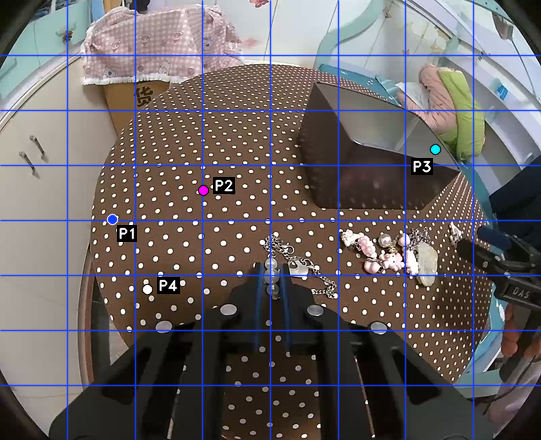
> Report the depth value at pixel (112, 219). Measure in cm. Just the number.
13.0
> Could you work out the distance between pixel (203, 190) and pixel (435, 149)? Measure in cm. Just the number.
23.9
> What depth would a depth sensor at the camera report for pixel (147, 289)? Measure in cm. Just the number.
11.2
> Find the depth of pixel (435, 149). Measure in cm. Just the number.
16.4
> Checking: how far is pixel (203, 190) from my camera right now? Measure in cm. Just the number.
15.8
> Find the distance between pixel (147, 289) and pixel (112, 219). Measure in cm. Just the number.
6.8
